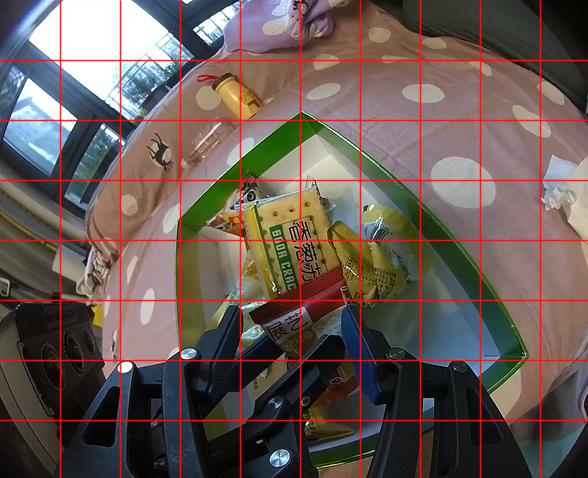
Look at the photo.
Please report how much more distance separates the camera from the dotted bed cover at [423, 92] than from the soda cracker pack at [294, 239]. 8.6cm
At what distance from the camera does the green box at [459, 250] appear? 8.8cm
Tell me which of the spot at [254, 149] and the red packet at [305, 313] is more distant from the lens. The spot at [254, 149]
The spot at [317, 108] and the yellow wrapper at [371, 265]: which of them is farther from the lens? The spot at [317, 108]
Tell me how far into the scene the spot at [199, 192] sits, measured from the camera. 42.9cm
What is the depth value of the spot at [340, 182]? 23.8cm
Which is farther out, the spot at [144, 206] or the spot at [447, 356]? The spot at [144, 206]
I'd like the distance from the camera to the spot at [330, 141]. 20.5cm
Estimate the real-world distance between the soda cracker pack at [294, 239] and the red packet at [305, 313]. 5.3cm
